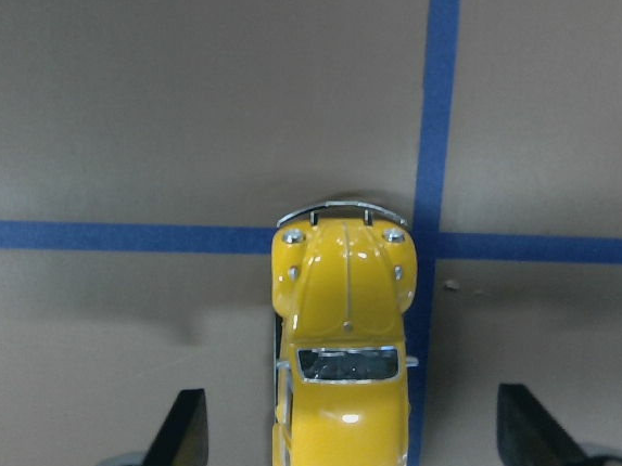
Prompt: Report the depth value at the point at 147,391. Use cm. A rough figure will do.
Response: 19 cm

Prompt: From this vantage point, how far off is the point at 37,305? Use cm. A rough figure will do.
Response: 18 cm

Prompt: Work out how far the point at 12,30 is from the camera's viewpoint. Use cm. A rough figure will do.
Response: 16 cm

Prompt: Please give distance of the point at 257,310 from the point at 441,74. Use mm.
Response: 105 mm

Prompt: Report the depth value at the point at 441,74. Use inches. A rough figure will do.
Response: 7 in

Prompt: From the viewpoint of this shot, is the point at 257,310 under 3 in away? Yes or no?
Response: No

